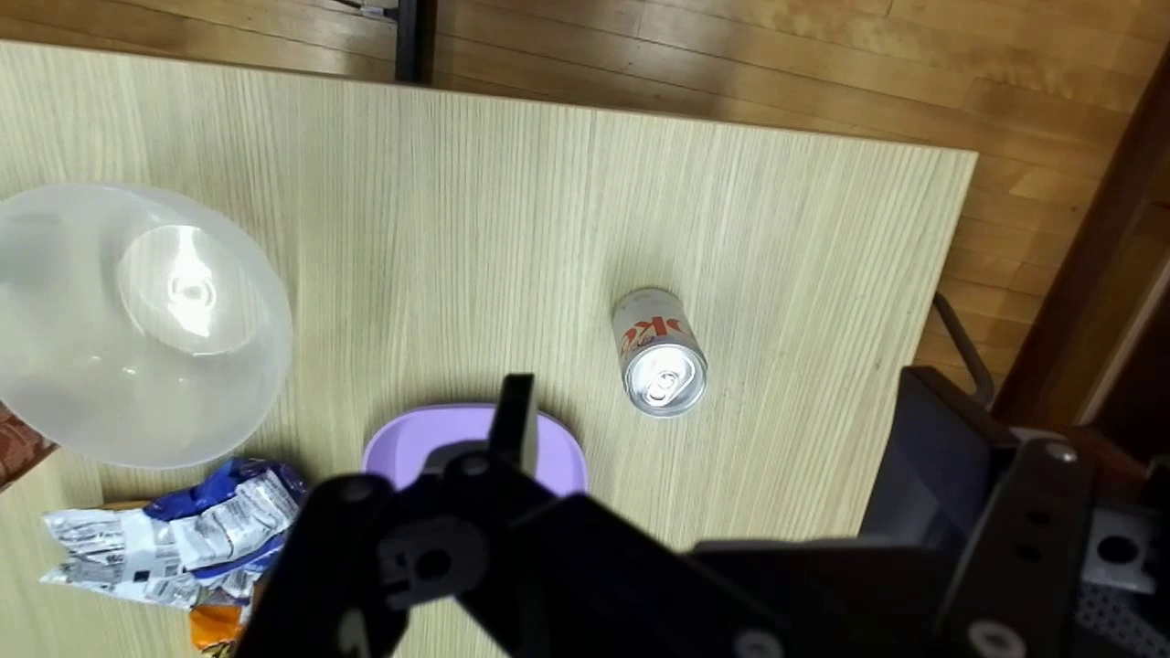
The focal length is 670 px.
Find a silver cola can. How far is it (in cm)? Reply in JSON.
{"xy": [660, 355], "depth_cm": 42.2}
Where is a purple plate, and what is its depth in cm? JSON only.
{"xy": [428, 428], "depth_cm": 55.8}
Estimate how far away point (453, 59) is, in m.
1.148
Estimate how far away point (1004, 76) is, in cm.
116.8
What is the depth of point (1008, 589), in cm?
7.6
